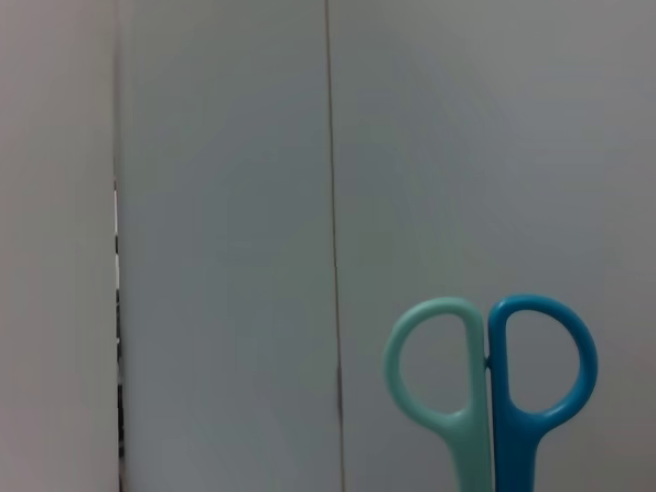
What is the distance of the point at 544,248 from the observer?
0.405m

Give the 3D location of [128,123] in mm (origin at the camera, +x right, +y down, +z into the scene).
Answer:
(-239, -147, 807)

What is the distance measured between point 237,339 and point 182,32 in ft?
1.101

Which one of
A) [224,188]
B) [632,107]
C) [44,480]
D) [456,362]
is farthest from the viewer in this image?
[44,480]

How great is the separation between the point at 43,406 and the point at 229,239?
1.002 ft

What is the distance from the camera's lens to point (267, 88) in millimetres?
611

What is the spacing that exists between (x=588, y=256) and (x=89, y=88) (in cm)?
63.1

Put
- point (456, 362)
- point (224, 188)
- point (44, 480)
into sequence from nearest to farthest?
point (456, 362) → point (224, 188) → point (44, 480)

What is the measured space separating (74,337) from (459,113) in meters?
0.535

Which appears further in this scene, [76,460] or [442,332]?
[76,460]

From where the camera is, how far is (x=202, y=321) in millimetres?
682

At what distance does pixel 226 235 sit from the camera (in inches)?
25.71

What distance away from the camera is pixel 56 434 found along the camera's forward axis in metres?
0.758

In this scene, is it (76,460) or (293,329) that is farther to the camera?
(76,460)

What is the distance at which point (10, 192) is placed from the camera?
73.5 cm

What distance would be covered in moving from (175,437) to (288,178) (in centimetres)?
32.0

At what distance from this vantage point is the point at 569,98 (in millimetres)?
398

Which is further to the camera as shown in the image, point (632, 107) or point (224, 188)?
point (224, 188)

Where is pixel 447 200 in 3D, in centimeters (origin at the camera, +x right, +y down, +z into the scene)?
(8.2, -3.1, 45.9)

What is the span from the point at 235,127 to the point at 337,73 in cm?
14.4

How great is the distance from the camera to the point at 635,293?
0.365 metres

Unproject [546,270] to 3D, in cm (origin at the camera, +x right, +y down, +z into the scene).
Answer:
(13.1, 1.5, 40.3)

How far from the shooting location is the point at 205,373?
2.213 ft
